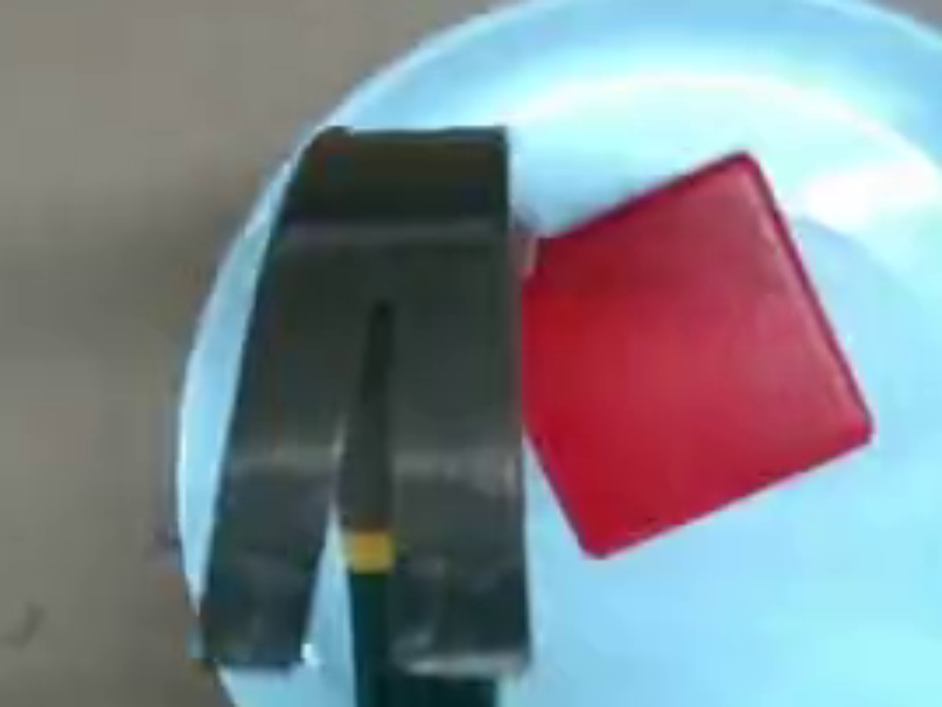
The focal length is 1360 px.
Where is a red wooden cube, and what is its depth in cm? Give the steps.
Location: (691, 400)
Edge pixels: (606, 212), (735, 503)
Span in pixels = √((735 − 606)² + (503 − 212)²) = 318 px
True span ≈ 4.9 cm
Distance = focal length × true span / span in pixels = 1360 × 4.9 / 318 = 21.0 cm
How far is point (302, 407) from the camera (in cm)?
10.9
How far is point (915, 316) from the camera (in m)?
0.253
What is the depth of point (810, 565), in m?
0.262
